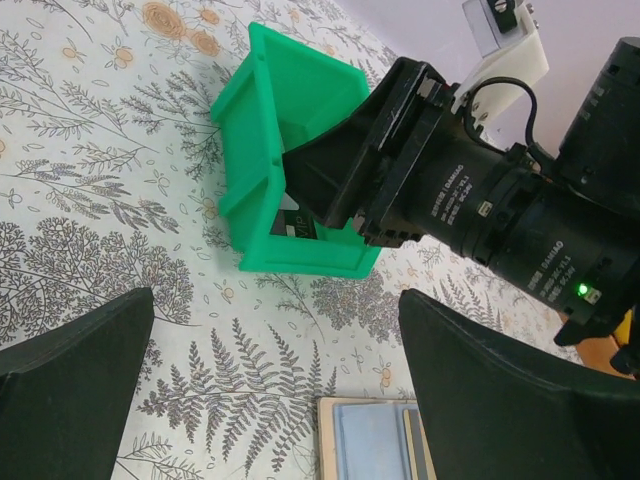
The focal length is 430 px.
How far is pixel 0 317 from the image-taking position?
0.213 meters

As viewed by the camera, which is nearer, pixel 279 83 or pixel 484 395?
pixel 484 395

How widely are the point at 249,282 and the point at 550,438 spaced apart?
0.269 meters

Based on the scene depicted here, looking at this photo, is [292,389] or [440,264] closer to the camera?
[292,389]

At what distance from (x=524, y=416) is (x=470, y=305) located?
45.4 cm

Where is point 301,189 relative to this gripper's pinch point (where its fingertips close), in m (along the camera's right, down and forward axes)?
(0.003, -0.053, 0.129)

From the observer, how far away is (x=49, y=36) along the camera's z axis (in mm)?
293

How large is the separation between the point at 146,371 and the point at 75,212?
0.110 m

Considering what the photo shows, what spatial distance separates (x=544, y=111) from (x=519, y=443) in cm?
77.0

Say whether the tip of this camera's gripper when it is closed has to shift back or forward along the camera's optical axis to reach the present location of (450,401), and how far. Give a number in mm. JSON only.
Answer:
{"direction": "back", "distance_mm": 39}

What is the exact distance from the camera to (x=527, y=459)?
0.077m

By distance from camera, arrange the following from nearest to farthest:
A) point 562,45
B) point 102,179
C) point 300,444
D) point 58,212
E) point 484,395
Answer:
1. point 484,395
2. point 58,212
3. point 102,179
4. point 300,444
5. point 562,45

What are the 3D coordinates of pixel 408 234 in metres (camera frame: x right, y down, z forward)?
(0.054, -0.003, 0.274)

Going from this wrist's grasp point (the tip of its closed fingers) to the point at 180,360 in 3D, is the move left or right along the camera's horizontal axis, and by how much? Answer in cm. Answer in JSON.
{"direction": "left", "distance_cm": 7.4}

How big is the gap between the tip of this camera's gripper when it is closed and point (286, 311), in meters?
0.192

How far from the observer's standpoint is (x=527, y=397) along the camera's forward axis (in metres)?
0.077

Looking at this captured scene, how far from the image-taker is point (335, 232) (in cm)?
37.2

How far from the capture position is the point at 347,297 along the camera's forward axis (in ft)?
1.262

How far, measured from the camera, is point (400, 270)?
449mm

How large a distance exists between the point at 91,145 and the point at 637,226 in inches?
12.20

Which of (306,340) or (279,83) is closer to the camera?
(306,340)

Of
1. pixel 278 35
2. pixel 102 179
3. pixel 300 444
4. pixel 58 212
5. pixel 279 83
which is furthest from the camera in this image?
pixel 279 83

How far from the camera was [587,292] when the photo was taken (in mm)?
196

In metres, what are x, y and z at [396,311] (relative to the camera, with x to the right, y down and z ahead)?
(0.072, 0.069, 0.420)

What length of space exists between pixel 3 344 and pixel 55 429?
171mm

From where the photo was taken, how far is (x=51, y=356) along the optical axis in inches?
3.23

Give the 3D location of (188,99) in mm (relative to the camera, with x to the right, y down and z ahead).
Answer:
(-111, -118, 354)
